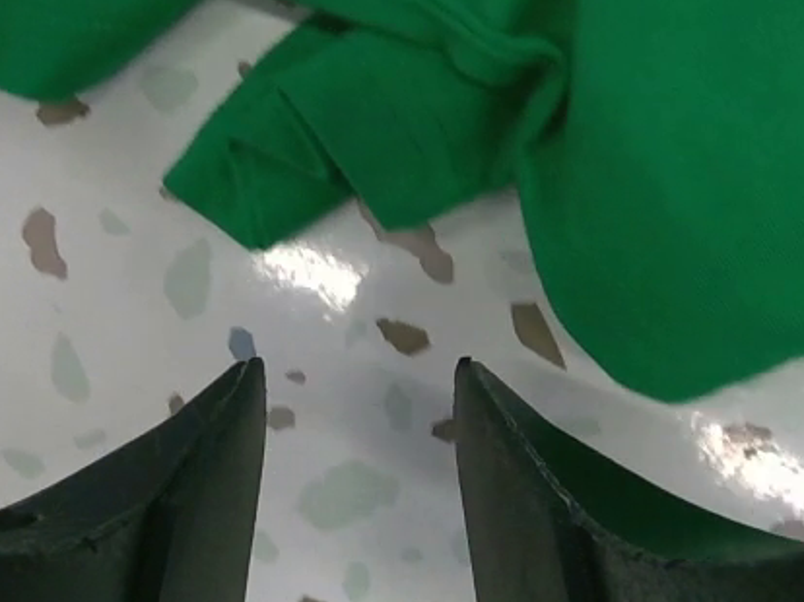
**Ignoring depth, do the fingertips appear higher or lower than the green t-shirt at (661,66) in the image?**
lower

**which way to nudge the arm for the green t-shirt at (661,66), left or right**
right

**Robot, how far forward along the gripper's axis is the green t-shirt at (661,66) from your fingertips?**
around 2.8 cm

